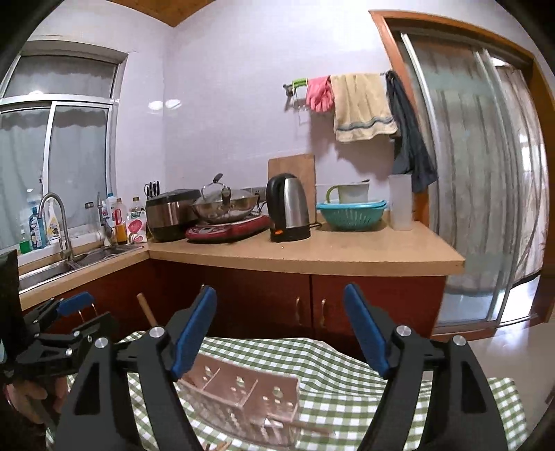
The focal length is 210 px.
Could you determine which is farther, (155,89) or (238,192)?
(155,89)

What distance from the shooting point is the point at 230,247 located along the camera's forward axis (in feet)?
2.39

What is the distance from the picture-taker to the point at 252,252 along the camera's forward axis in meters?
0.65

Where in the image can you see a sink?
[62, 265]

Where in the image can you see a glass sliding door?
(485, 208)

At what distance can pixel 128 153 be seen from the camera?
1.17m

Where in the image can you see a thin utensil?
[317, 430]

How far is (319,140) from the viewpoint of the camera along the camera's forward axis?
100.2 cm

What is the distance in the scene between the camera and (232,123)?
1169mm

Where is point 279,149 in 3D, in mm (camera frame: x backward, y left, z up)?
(-1096, 1, 463)

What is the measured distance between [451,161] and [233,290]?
1.39 metres

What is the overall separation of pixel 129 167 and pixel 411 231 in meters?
1.72

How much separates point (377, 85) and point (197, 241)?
3.593 feet

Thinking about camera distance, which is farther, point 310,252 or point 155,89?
point 155,89

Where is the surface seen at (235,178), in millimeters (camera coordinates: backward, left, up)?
(-1233, 261, 334)

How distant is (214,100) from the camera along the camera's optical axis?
1.19 m

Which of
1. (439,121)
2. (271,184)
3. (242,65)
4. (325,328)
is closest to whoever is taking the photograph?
(325,328)

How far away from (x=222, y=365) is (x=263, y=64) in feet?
4.75

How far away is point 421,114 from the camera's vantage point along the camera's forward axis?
2.710 feet
